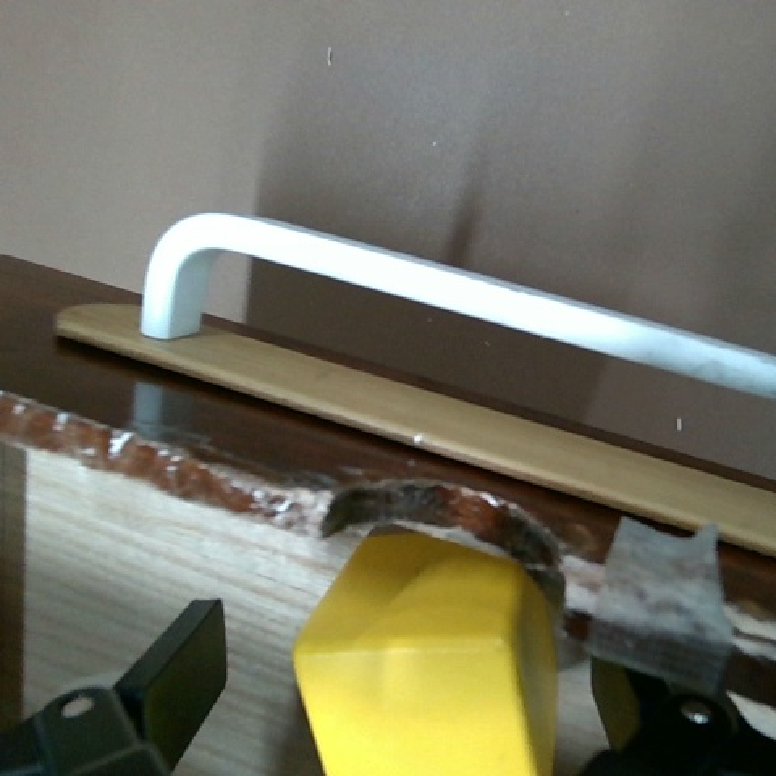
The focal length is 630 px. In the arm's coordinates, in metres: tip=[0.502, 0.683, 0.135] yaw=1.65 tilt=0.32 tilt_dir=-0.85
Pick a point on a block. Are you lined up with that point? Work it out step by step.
Block: at (430, 663)
Spot straight below the gripper: (415, 618)
Gap right in the image: about 0.013 m
Gap up in the image: about 0.013 m, after correcting for the viewing angle (in raw pixels, the point is below the landing spot)
Image right, in the arm's axes = (cos(yaw), sin(yaw)) = (cos(1.65), sin(1.65)) = (-0.079, 0.997)
Image up, in the arm's axes = (-sin(yaw), cos(yaw)) = (-0.997, -0.079)
Move = gap right * image right + gap up * image up = 0.013 * (-0.079, 0.997) + 0.013 * (-0.997, -0.079) = (-0.014, 0.012) m
Goal = tip + move = (0.502, 0.683) + (-0.014, 0.012) = (0.488, 0.695) m
Length of the move = sqrt((-0.014)^2 + 0.012^2) = 0.018 m
Lined up (within 0.02 m)? 0.018 < 0.02, so yes
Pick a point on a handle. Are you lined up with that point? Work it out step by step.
Handle: at (550, 322)
Spot straight below the gripper: (415, 618)
Gap right in the image: about 0.033 m
Gap up in the image: about 0.081 m
Image right, in the arm's axes = (cos(yaw), sin(yaw)) = (cos(1.65), sin(1.65)) = (-0.079, 0.997)
Image up, in the arm's axes = (-sin(yaw), cos(yaw)) = (-0.997, -0.079)
Move = gap right * image right + gap up * image up = 0.033 * (-0.079, 0.997) + 0.081 * (-0.997, -0.079) = (-0.083, 0.027) m
Goal = tip + move = (0.502, 0.683) + (-0.083, 0.027) = (0.419, 0.710) m
Length of the move = sqrt((-0.083)^2 + 0.027^2) = 0.087 m
Lined up (within 0.02 m)? 0.087 >= 0.02, so no
